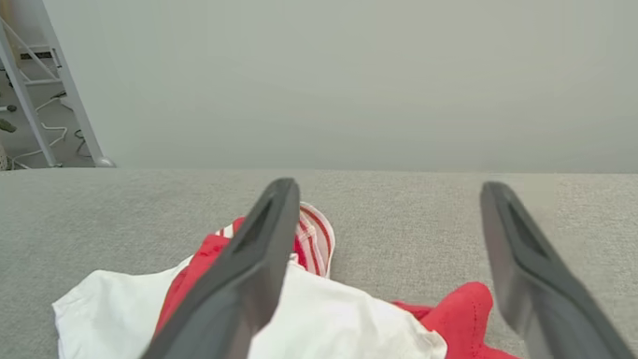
In the actual world, pixel (x=577, y=109) is how far from pixel (x=557, y=345) in inches?
Roughly 23.5 inches
Note to self: check how much farther pixel (x=293, y=21) is from the camera than pixel (x=557, y=345). [inches]
Roughly 22.7 inches
Where along the depth axis is pixel (x=400, y=285), counting from the camera in inches?
Roughly 12.4 inches
Say whether pixel (x=609, y=72) sits closer to the lens than pixel (x=134, y=250) does.
No
